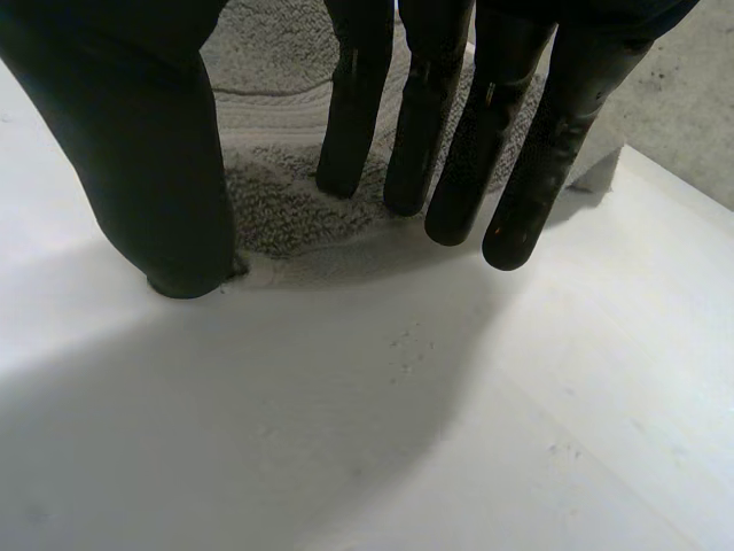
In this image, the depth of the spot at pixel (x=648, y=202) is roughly 42.0 cm.
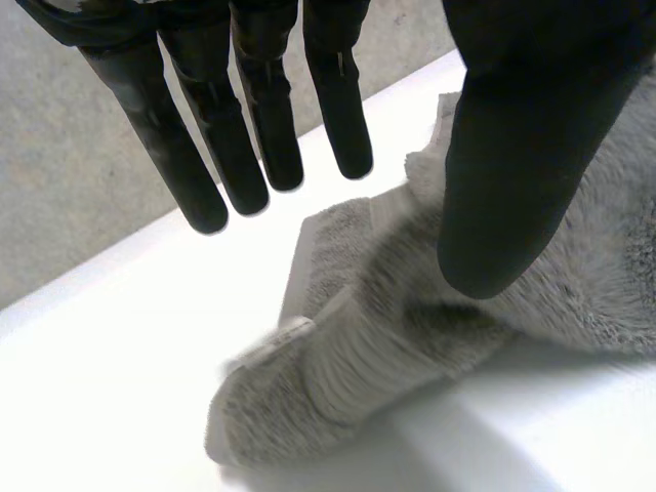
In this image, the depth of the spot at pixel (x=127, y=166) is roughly 65.8 cm.
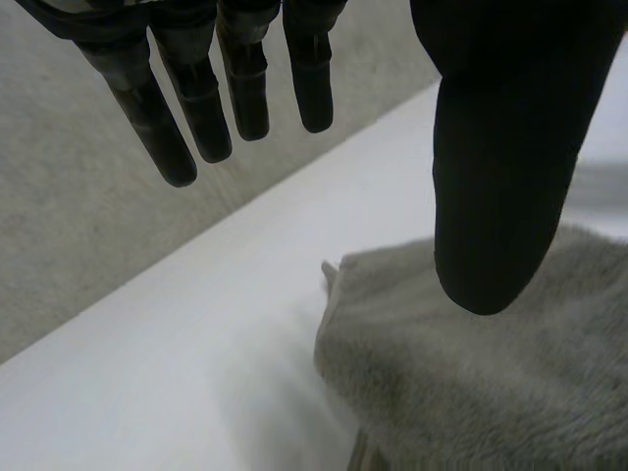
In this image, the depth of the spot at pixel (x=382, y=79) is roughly 83.5 cm.
